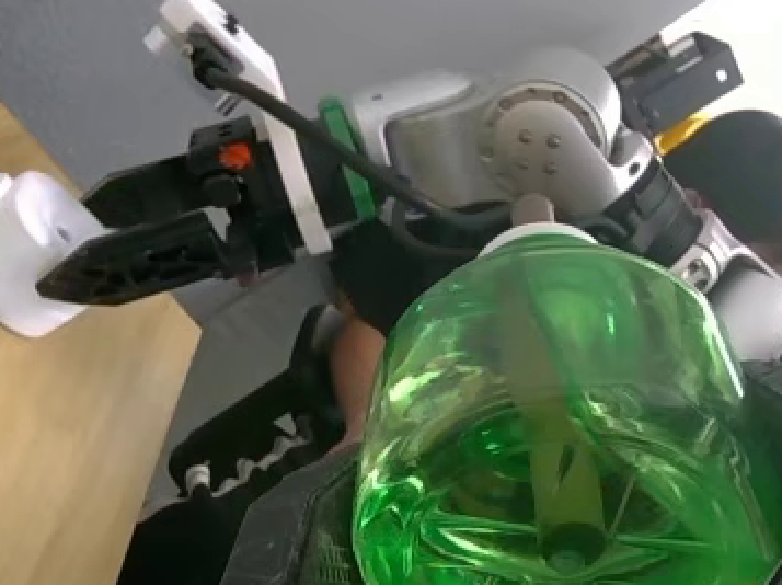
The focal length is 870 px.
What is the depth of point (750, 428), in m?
0.087
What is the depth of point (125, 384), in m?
0.413
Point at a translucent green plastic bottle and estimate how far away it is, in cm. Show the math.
Position in the image: (568, 498)
Endpoints: (356, 527), (742, 396)
Span in the image = √((742 − 356)² + (527 − 396)²) = 408 px
Real span ≈ 4.1 cm
Depth = focal length × real span / span in the image = 870 × 4.1 / 408 = 8.7 cm
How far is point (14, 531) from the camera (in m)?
0.299
